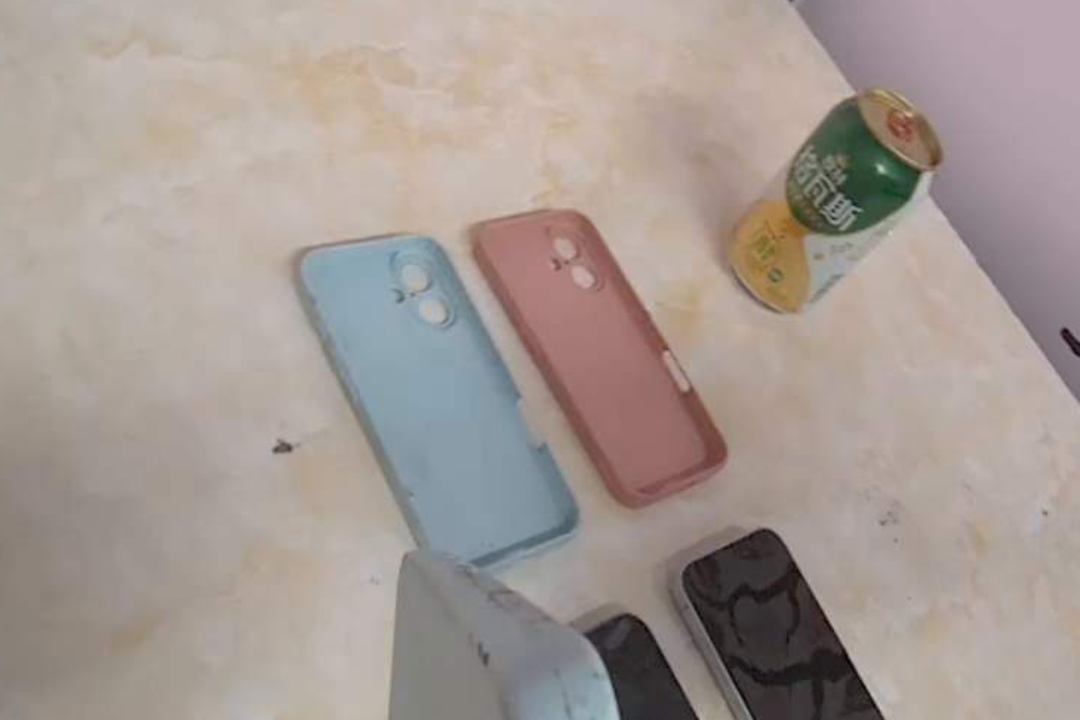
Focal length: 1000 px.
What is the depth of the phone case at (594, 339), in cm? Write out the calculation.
True size ~ 15.3 cm
Edges: (523, 215), (680, 489)
Size in pixels = sqrt((680 - 523)**2 + (489 - 215)**2) = 316 px
Distance from the camera = focal length * true size / size in pixels = 1000 * 15.3 / 316 = 48.4 cm
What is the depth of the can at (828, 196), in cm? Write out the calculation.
True size ~ 6.0 cm
Edges: (791, 161), (878, 242)
Size in pixels = sqrt((878 - 791)**2 + (242 - 161)**2) = 119 px
Distance from the camera = focal length * true size / size in pixels = 1000 * 6.0 / 119 = 50.4 cm
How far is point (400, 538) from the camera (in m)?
0.383
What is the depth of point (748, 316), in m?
0.568
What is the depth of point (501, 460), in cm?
42.2
